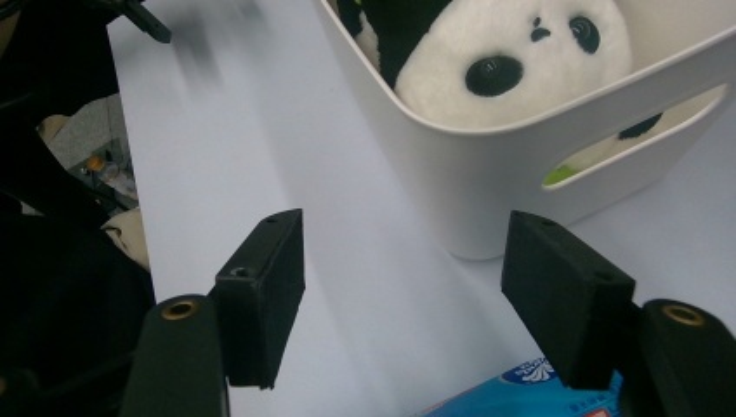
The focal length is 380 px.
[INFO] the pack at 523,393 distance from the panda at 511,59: 0.157m
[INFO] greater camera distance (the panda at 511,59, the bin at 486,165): the panda
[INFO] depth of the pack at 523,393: 0.163m
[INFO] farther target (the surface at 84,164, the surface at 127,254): the surface at 84,164
